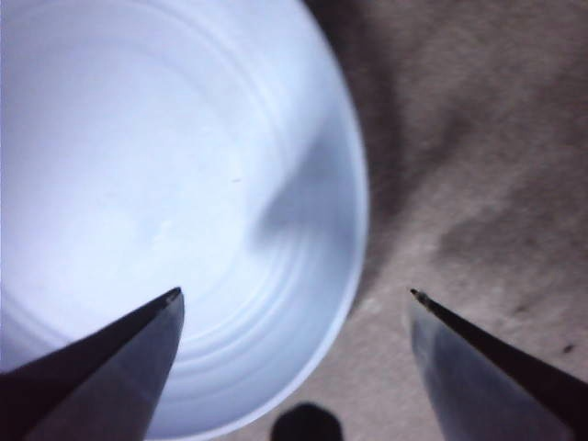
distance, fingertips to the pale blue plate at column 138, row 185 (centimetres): 8.3
